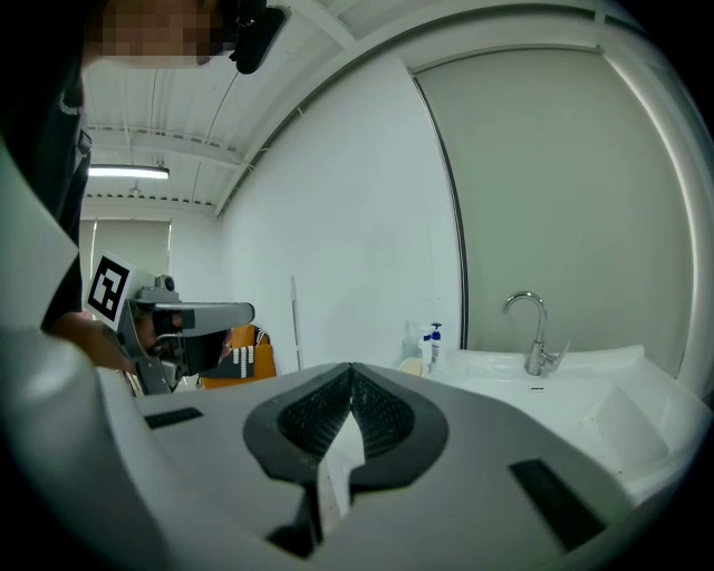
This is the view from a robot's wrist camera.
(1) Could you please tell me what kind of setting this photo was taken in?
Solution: A white-walled indoor room with a sink
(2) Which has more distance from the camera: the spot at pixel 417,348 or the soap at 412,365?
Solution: I think the spot at pixel 417,348.
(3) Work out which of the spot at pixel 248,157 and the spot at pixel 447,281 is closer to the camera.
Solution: The closer one is the spot at pixel 447,281.
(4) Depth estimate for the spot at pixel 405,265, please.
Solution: It's about 681 millimetres away.
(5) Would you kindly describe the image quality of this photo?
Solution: The image has strong wide-angle distortion, with curved lines and dark corners.
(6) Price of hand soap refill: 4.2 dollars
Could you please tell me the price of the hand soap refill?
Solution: 4.2 dollars
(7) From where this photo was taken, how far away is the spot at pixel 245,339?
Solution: The camera is 1435 millimetres from the spot at pixel 245,339.
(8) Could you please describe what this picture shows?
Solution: A gripper's jaws are in the foreground, with a white sink and chrome faucet to the right, some bottles beside it, and a person with another gripper device on the left.
